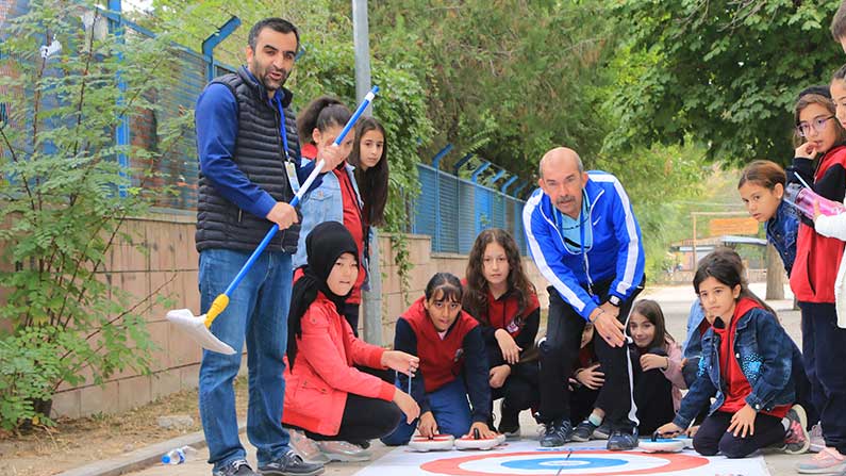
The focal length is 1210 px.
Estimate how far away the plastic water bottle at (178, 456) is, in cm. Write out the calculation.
Endpoints: (160, 459), (196, 450)
Physical size ≈ 19.7 cm
Size in the image = √((196 - 160)² + (459 - 450)²) = 37 px
Distance from the camera = focal length · physical size / size in the image = 1210 · 19.7 / 37 = 644.2 cm
